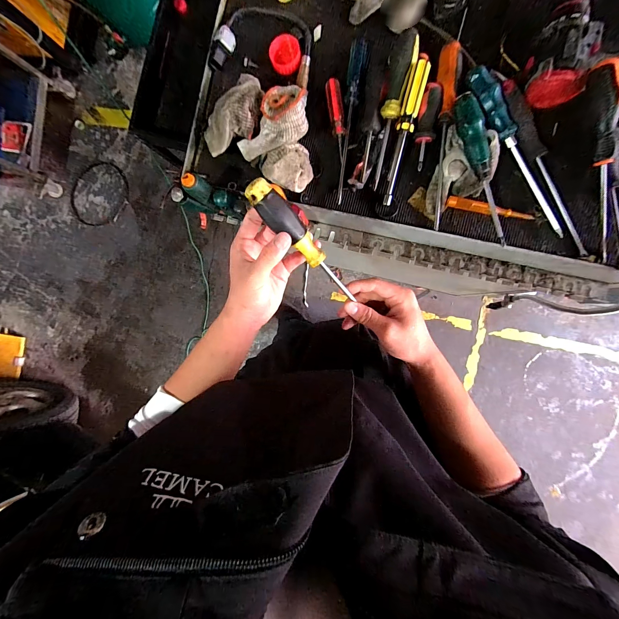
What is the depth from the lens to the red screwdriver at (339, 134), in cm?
42.7
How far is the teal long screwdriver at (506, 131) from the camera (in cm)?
37.6
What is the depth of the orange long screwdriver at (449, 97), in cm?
40.0
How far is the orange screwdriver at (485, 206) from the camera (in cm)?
39.5
